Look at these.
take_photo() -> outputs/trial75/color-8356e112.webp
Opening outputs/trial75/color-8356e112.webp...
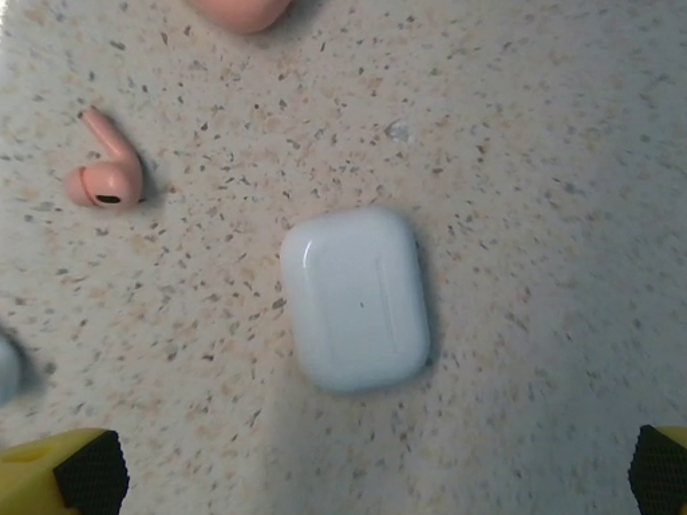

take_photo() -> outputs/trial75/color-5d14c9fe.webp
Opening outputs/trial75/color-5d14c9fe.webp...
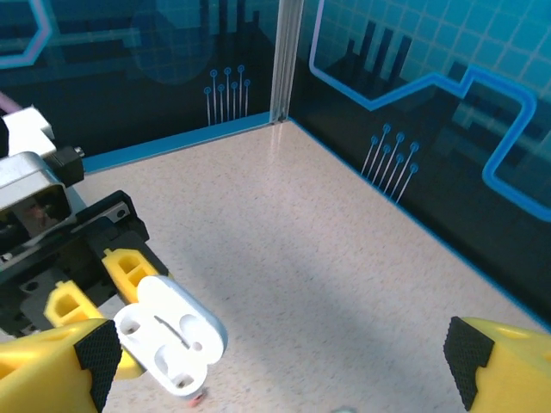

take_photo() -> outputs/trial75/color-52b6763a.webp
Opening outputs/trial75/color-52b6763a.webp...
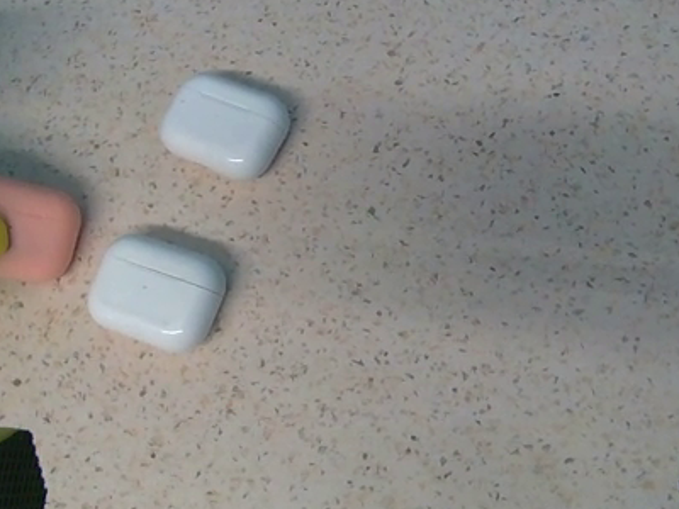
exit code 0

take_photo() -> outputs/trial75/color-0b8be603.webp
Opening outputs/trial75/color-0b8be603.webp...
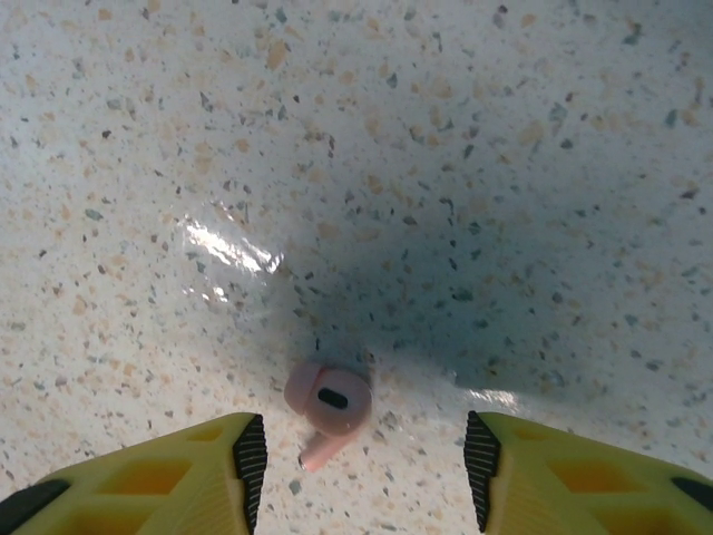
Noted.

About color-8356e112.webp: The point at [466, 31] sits 18.7 cm from the camera.
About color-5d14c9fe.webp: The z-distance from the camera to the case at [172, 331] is 17.9 cm.
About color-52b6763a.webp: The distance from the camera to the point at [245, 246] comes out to 31.0 cm.
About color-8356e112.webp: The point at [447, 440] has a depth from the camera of 19.4 cm.
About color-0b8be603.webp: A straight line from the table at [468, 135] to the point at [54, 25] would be 9.2 cm long.
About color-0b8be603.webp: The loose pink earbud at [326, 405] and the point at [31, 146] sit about 9.3 cm from each other.
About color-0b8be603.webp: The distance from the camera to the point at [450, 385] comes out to 10.5 cm.
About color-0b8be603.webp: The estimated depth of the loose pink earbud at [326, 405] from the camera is 10.1 cm.
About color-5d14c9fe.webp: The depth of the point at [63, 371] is 7.1 cm.
